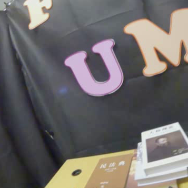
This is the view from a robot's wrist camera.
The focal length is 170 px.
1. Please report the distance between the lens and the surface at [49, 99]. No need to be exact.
Around 112 centimetres.
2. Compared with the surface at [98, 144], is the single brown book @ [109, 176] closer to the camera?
Yep.
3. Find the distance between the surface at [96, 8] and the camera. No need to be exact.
Around 87 centimetres.
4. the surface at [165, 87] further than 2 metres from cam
Nope.
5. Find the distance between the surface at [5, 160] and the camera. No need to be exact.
Around 82 centimetres.
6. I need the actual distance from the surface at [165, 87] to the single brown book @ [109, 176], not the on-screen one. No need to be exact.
Around 56 centimetres.
